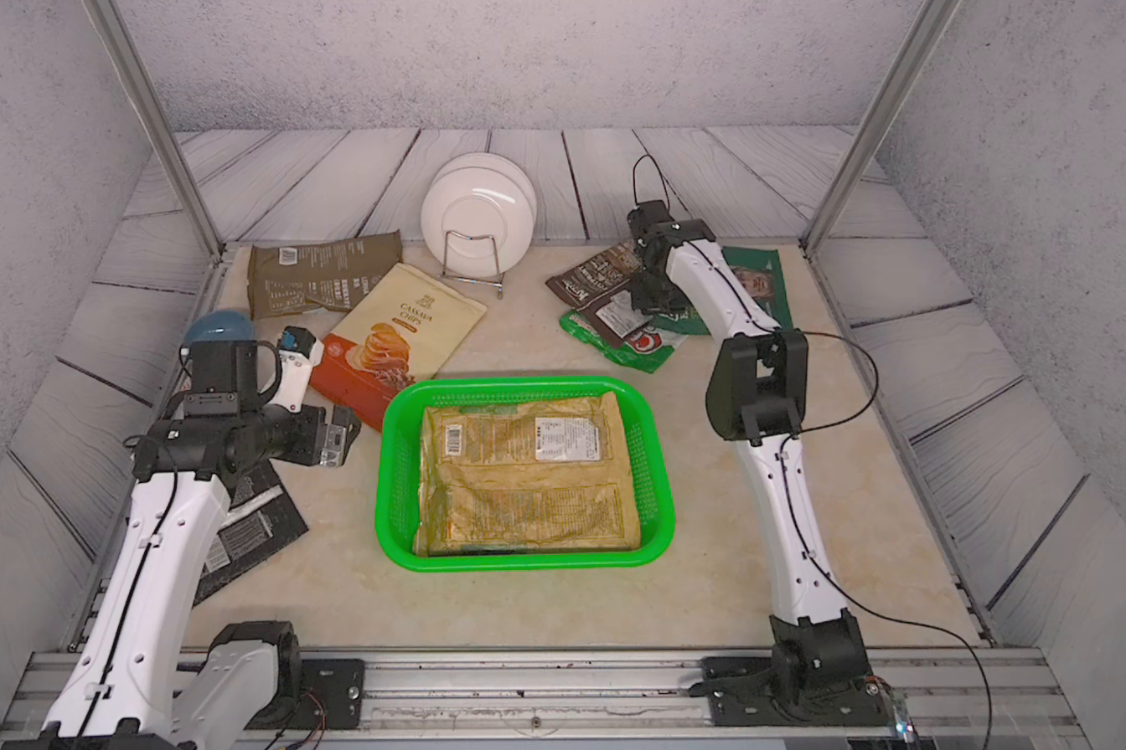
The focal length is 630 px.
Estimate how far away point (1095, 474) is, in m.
0.704
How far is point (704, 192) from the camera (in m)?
1.175
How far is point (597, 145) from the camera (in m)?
1.097
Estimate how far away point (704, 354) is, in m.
1.062
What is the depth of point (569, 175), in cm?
114.4
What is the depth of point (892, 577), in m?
0.841
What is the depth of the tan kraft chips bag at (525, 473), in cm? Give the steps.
Edge pixels: (418, 476), (632, 470)
Actual span ≈ 29.8 cm
Span in pixels = sqrt((632 - 418)^2 + (476 - 470)^2) = 214 px
Depth = focal length * actual span / span in pixels = 630 * 29.8 / 214 = 87.7 cm
